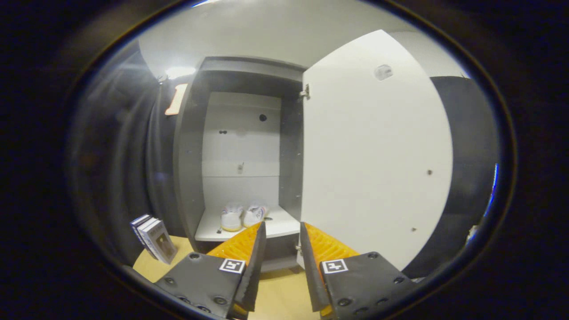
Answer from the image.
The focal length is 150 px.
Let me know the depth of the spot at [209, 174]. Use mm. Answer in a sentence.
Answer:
From the viewpoint of this photo, the spot at [209, 174] is 556 millimeters away.
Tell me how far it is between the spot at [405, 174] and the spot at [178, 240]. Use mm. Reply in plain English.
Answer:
Straight-line distance, the spot at [405, 174] to the spot at [178, 240]: 1003 millimeters.
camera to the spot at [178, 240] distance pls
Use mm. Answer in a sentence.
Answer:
The z-distance from the camera to the spot at [178, 240] is 538 millimeters.
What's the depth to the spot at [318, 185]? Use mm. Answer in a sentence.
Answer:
The estimated depth of the spot at [318, 185] from the camera is 367 millimeters.
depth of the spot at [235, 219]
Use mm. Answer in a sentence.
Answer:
Relative to the camera, the spot at [235, 219] sits at a depth of 372 millimeters.
